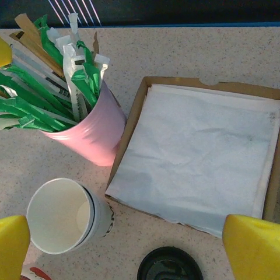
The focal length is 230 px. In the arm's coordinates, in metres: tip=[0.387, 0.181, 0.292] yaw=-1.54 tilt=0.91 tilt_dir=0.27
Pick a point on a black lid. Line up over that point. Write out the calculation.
Black lid: pixel (169, 265)
Spot straight below the gripper: (179, 237)
Gap right in the image ≈ -0.015 m
Gap up in the image ≈ -0.036 m
Image right, in the arm's axes = (cos(yaw), sin(yaw)) = (cos(-1.54), sin(-1.54)) = (0.031, -1.000)
Image up, in the arm's axes = (-sin(yaw), cos(yaw)) = (1.000, 0.031)
Move = gap right × image right + gap up × image up = -0.015 × (0.031, -1.000) + (-0.036) × (1.000, 0.031) = (-0.036, 0.014) m
New position = tip + move = (0.387, 0.181) + (-0.036, 0.014) = (0.351, 0.195) m
Length of the move = √((-0.036)² + 0.014²) = 0.039 m
Lined up before moving (within 0.02 m)? 0.039 ≥ 0.02, so no
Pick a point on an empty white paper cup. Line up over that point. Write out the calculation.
Empty white paper cup: pixel (66, 216)
Spot straight below the gripper: (179, 237)
Gap right in the image ≈ -0.162 m
Gap up in the image ≈ 0.030 m
Image right, in the arm's axes = (cos(yaw), sin(yaw)) = (cos(-1.54), sin(-1.54)) = (0.031, -1.000)
Image up, in the arm's axes = (-sin(yaw), cos(yaw)) = (1.000, 0.031)
Move = gap right × image right + gap up × image up = -0.162 × (0.031, -1.000) + 0.030 × (1.000, 0.031) = (0.025, 0.163) m
New position = tip + move = (0.387, 0.181) + (0.025, 0.163) = (0.412, 0.344) m
Length of the move = √(0.025² + 0.163²) = 0.165 m
Lined up before moving (within 0.02 m)? 0.165 ≥ 0.02, so no
